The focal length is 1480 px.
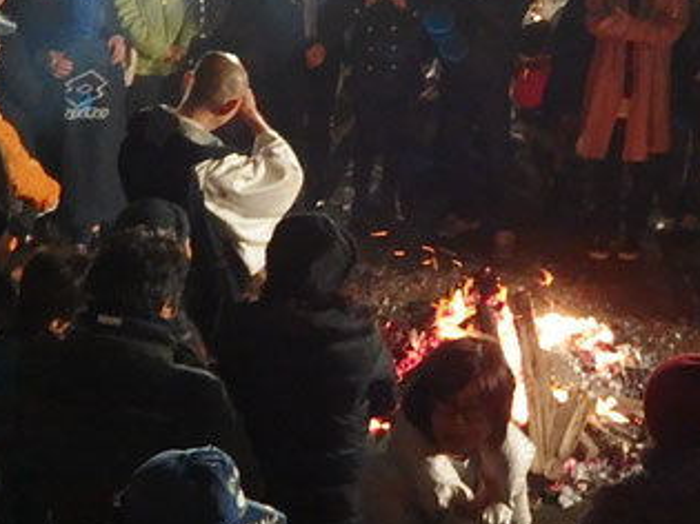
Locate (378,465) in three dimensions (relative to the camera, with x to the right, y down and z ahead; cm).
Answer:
(9, 60, 435)

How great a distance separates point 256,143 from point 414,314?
1926 mm

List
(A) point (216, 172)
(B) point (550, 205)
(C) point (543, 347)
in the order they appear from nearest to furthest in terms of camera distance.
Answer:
(A) point (216, 172), (C) point (543, 347), (B) point (550, 205)

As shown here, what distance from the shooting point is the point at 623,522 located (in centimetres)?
389

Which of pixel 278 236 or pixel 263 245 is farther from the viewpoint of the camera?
pixel 263 245

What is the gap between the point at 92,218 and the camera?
26.7ft

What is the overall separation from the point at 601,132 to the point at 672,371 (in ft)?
16.8

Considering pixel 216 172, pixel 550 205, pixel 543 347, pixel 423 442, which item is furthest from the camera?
pixel 550 205

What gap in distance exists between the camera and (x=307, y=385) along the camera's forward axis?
4827 mm

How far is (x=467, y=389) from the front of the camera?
4.24 meters

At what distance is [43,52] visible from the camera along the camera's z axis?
8.62 metres

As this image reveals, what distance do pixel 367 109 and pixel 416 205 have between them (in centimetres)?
75

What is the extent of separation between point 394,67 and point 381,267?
1225mm

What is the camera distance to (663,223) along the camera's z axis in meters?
9.67

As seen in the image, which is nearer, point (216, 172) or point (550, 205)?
point (216, 172)

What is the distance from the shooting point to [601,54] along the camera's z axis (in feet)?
28.8

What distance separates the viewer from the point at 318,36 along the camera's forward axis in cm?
942

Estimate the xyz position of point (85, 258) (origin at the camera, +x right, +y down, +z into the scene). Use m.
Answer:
(-0.89, -0.01, 5.07)

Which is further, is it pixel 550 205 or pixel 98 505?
pixel 550 205

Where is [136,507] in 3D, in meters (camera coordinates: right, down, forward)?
(-0.47, 0.54, 3.28)

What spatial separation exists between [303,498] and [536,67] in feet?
18.9

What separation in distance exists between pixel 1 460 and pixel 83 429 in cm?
52

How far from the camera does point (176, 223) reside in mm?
5423
